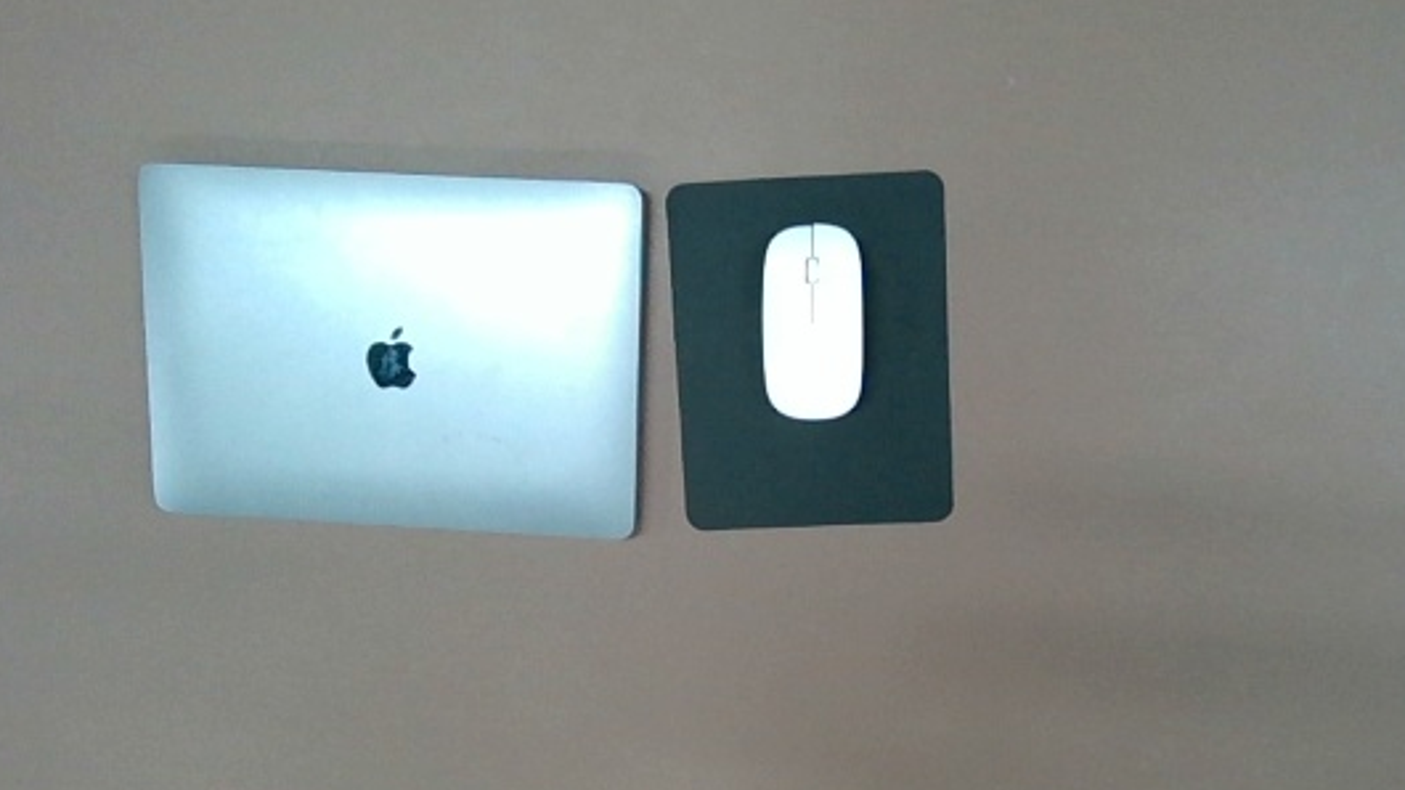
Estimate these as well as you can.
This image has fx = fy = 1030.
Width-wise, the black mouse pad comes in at 16.4 cm.
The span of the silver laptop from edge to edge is 20.9 cm.
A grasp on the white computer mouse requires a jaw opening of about 5.7 cm.
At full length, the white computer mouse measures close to 11.4 cm.
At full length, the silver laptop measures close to 30.3 cm.
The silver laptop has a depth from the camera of 61.7 cm.
